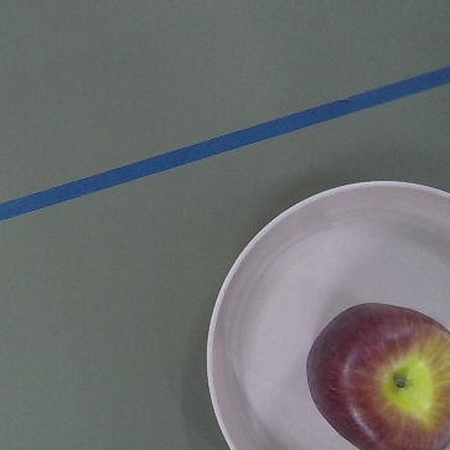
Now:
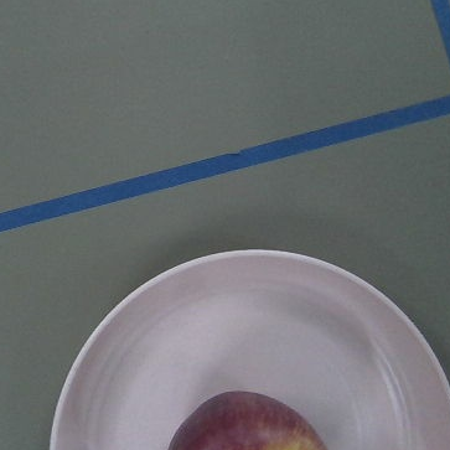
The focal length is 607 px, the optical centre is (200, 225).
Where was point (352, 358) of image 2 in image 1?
out of view
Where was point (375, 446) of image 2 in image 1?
out of view
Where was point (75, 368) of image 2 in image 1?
[221, 291]
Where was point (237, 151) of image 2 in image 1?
[346, 98]
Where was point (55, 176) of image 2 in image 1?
[185, 127]
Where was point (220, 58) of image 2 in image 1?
[326, 16]
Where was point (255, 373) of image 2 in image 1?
[374, 292]
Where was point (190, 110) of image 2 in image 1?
[302, 64]
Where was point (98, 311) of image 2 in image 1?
[230, 245]
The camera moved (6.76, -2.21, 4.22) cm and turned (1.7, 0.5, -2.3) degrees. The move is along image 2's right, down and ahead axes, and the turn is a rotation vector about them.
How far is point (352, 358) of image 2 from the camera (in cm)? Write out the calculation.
In image 1: out of view, so can't triangulate
Depth ≈ 30.6 cm
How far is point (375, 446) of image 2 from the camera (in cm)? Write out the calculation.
In image 1: out of view, so can't triangulate
Depth ≈ 30.4 cm
